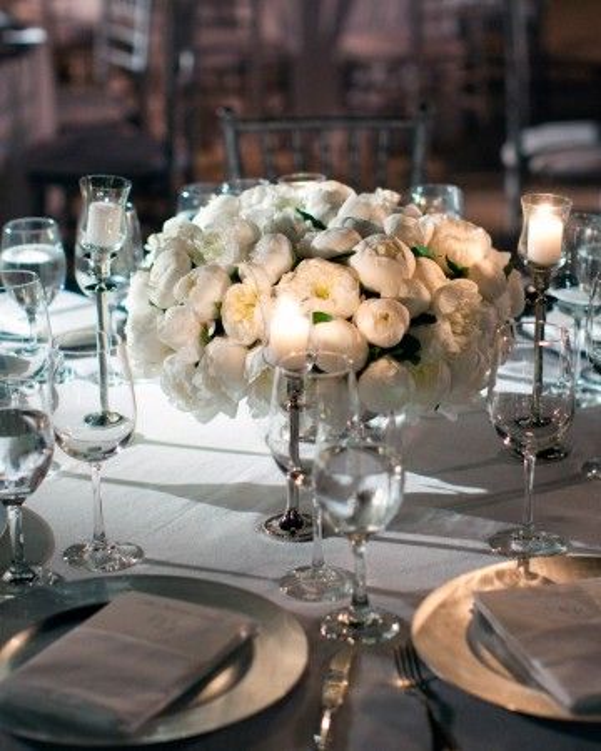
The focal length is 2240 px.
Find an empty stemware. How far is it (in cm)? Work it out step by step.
Pixel: (95, 436)
Opposite edges: (97, 334), (102, 571)
Apparent size = sqrt((102 - 97)^2 + (571 - 334)^2) = 237 px
Physical size ≈ 22.0 cm
Distance = focal length * physical size / apparent size = 2240 * 22.0 / 237 = 207.9 cm
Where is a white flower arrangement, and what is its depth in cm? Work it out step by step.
Pixel: (338, 287)
Opposite edges: (131, 297), (521, 297)
Apparent size = 521 - 131 = 390 px
Physical size ≈ 38.0 cm
Distance = focal length * physical size / apparent size = 2240 * 38.0 / 390 = 218.3 cm
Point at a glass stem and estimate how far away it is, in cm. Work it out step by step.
Pixel: (528, 493)
Opposite edges: (530, 451), (530, 536)
Apparent size = 536 - 451 = 85 px
Physical size ≈ 8.1 cm
Distance = focal length * physical size / apparent size = 2240 * 8.1 / 85 = 213.5 cm
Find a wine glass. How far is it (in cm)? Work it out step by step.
Pixel: (297, 453)
Opposite edges: (304, 352), (311, 599)
Apparent size = sqrt((311 - 304)^2 + (599 - 352)^2) = 247 px
Physical size ≈ 22.0 cm
Distance = focal length * physical size / apparent size = 2240 * 22.0 / 247 = 199.5 cm
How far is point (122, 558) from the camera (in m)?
2.086
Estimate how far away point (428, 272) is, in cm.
218.9
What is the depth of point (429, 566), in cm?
206.7
